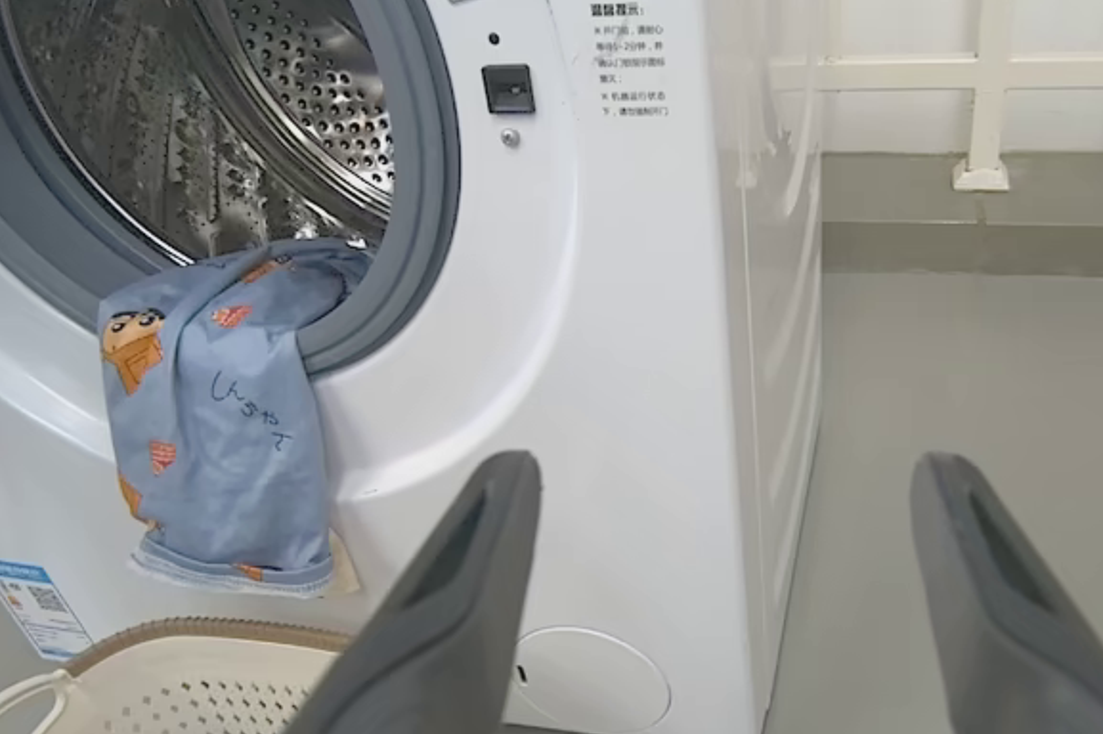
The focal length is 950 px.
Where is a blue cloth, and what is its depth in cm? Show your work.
Position in the image: (215, 421)
Opposite edges: (197, 586), (239, 252)
Apparent span = √((239 - 197)² + (586 - 252)²) = 337 px
Actual span ≈ 19.0 cm
Distance from the camera = focal length × actual span / apparent span = 950 × 19.0 / 337 = 53.6 cm
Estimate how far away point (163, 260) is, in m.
0.58
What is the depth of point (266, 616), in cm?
60.8
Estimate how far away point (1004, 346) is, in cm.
101.9
